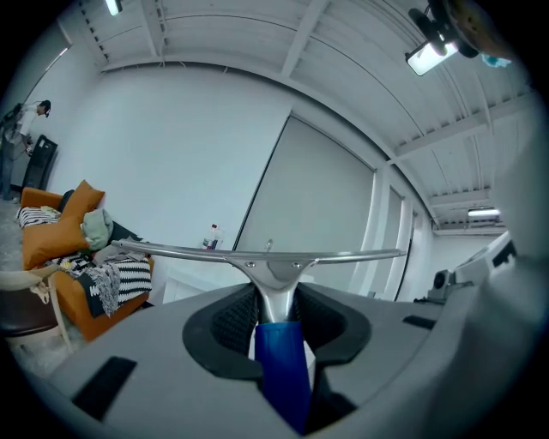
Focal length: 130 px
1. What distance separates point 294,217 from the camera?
Looks like 133.3 centimetres.
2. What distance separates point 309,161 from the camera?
Looks like 141.8 centimetres.
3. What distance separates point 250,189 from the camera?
Looks like 106.5 centimetres.
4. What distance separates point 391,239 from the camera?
Looks like 177.8 centimetres.
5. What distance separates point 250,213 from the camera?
Looks like 122.7 centimetres.
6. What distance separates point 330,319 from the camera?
Looks like 6.2 centimetres.
